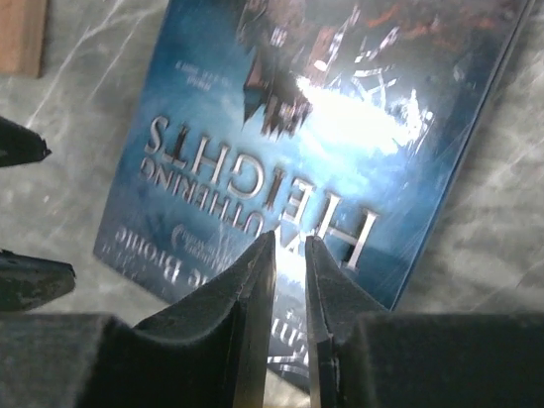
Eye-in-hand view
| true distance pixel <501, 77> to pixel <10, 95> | 28.9 cm |
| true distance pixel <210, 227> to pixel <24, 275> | 7.3 cm |
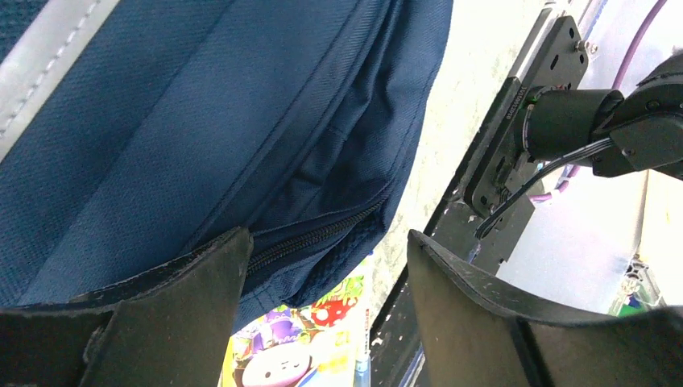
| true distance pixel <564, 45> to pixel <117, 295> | 38.9 cm |
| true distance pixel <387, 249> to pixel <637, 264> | 59.2 cm |
